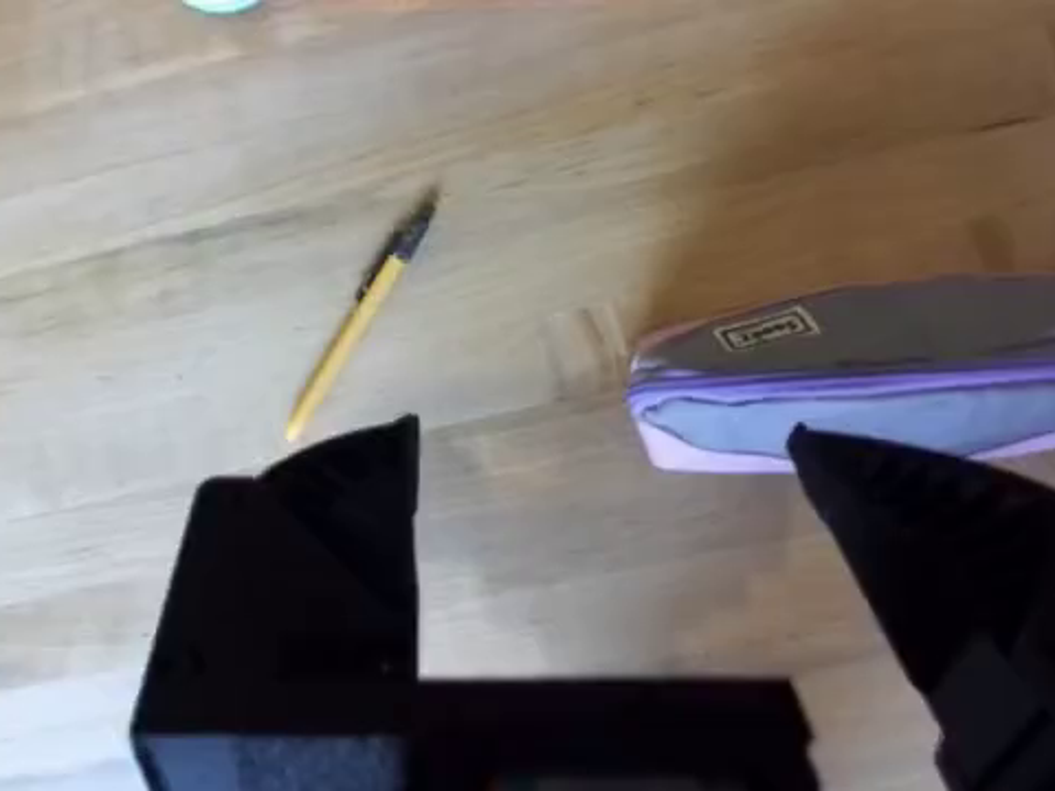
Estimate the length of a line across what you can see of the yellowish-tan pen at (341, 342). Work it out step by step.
Actual size ≈ 15.3 cm
Edges: (286, 431), (435, 194)
Apparent size = √((435 - 286)² + (431 - 194)²) = 280 px
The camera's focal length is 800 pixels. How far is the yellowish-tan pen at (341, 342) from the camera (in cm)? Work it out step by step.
Distance = focal length × actual size / apparent size = 800 × 15.3 / 280 = 43.7 cm
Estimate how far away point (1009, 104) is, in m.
0.407
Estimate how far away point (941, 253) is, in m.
0.404
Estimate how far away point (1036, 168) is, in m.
0.402
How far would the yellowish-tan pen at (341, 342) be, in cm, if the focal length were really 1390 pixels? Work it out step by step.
Distance = focal length × actual size / apparent size = 1390 × 15.3 / 280 = 76.0 cm
